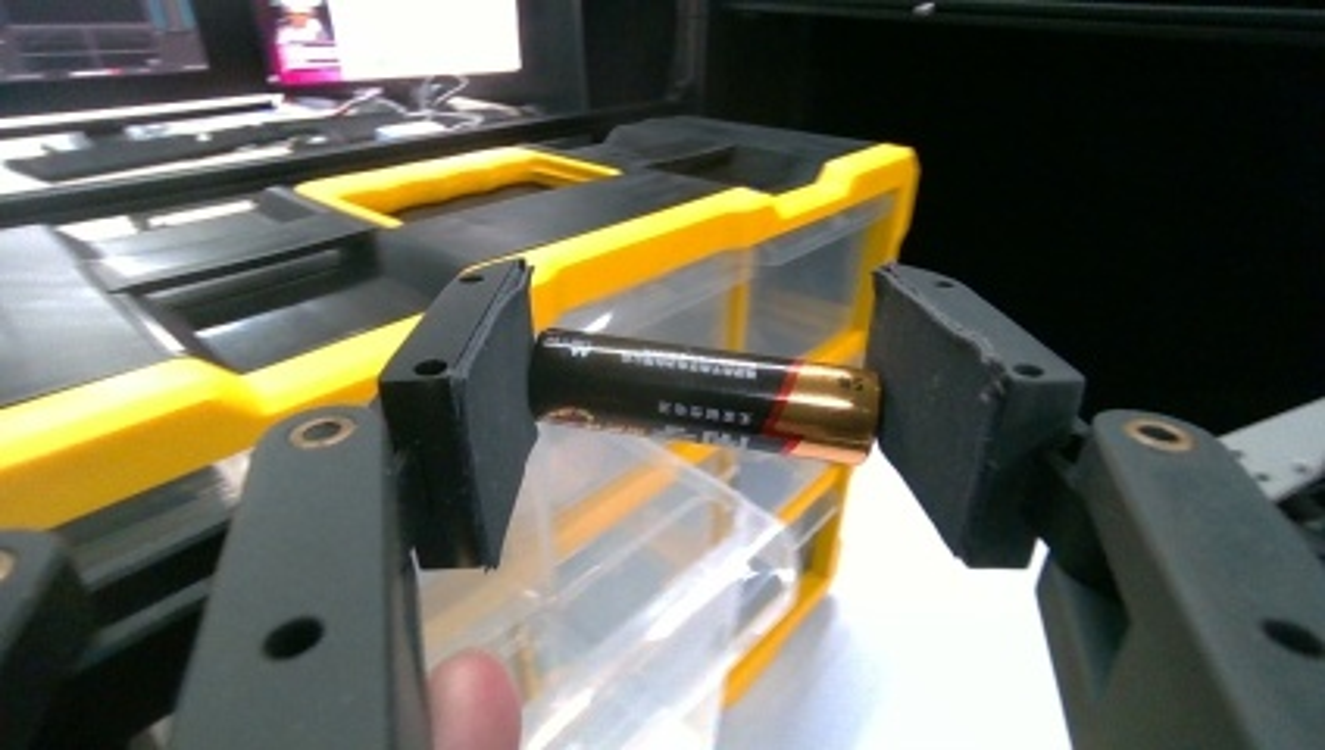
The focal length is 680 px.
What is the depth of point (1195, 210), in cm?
101.9
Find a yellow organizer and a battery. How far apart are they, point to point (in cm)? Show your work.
Yellow organizer: at (220, 398), depth ≈ 13.2 cm
Battery: at (704, 395), depth ≈ 11.7 cm
Difference across the image ≈ 9.4 cm
Depth difference = 13.2 - 11.7 = 1.5 cm
Total distance = √(difference across the image² + depth difference²) = √(9.4² + 1.5²) = 9.5 cm
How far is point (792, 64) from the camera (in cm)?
142.7
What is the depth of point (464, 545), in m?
0.089
